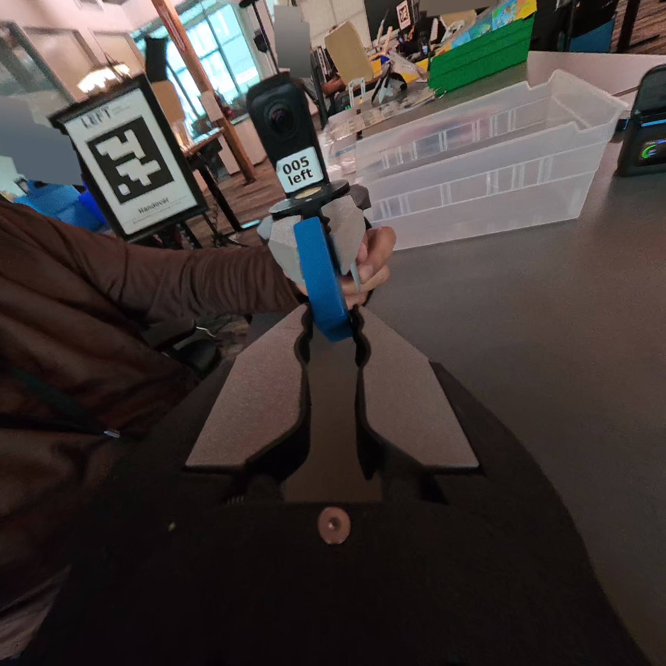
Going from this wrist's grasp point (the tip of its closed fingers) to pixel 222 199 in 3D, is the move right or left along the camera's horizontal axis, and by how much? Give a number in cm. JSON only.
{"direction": "left", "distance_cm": 109.8}

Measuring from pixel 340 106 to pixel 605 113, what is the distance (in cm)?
353.0

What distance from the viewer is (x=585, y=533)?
14.7cm

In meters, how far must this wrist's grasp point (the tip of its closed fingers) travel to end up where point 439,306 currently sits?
0.180

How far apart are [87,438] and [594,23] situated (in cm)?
468.3

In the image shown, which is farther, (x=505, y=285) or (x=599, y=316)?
(x=505, y=285)

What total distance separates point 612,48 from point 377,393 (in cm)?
500.2

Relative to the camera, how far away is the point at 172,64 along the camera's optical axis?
4.474m

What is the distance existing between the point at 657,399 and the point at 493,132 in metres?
0.420

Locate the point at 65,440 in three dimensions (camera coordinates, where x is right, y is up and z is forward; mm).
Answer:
(-288, -115, 301)

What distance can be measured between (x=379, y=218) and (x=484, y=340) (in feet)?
0.663

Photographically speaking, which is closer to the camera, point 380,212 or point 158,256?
point 380,212

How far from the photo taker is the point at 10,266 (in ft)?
1.047

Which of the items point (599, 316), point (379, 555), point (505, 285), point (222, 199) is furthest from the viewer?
point (222, 199)

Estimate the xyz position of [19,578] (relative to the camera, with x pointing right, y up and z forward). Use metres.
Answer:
(-0.287, -0.226, 0.257)

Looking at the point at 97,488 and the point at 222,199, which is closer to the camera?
the point at 97,488

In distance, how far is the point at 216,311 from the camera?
0.435 m

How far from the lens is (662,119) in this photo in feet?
0.948

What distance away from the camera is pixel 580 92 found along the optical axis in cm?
30.4

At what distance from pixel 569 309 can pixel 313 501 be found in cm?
26.1

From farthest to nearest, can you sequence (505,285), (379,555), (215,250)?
1. (215,250)
2. (505,285)
3. (379,555)

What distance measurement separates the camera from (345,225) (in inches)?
6.69

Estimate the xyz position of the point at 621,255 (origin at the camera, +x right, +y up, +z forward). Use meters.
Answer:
(0.266, 0.071, 0.258)

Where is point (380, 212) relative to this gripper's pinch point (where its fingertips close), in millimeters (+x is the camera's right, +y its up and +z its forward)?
(60, 137, 197)

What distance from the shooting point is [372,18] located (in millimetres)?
4894

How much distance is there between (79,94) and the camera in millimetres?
3513

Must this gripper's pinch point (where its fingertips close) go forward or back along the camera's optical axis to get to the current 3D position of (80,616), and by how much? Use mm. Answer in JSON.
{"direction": "back", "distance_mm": 110}
